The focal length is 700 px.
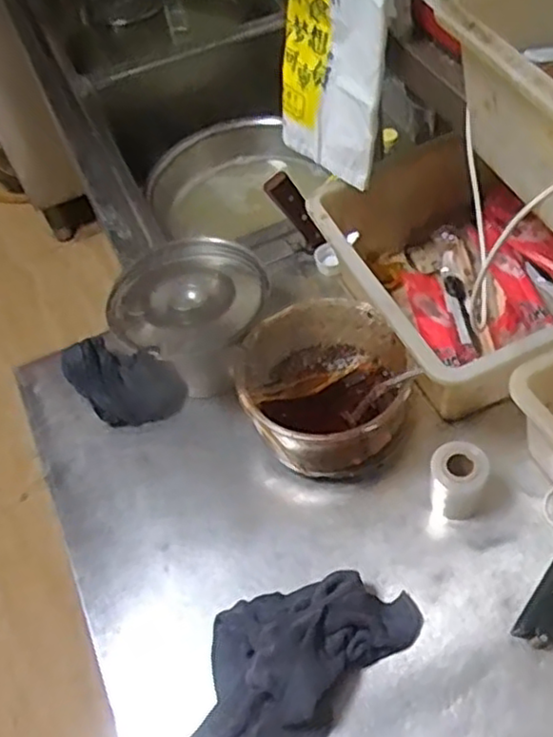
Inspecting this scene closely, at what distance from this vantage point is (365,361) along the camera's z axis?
2.473ft

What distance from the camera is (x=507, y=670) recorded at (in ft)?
1.93

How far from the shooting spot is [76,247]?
2149 millimetres

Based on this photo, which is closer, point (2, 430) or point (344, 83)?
point (344, 83)

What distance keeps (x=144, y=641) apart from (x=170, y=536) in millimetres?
101

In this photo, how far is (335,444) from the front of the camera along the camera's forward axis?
0.65m

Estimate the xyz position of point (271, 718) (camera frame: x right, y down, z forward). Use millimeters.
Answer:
(-4, 292, 570)

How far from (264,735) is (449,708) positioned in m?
0.16

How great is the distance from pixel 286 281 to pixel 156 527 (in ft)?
1.21

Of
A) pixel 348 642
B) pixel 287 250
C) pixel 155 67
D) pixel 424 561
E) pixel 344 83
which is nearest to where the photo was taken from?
pixel 348 642

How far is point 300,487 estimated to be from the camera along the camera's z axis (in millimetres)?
744

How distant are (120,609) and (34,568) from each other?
103.4cm

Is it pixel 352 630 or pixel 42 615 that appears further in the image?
pixel 42 615

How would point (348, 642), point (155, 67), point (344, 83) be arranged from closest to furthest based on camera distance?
point (348, 642), point (344, 83), point (155, 67)

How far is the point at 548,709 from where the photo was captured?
568 millimetres

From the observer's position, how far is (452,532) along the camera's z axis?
2.204 feet

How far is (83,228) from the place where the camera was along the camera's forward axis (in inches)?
84.79

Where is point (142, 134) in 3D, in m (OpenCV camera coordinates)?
(-0.252, -0.444, 1.379)

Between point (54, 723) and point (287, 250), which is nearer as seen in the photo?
point (287, 250)

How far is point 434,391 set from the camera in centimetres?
72.8

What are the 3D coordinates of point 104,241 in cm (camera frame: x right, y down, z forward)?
(-51.5, -38.2, 217.8)

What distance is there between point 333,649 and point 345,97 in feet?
1.80

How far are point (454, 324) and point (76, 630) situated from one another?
1.13 m
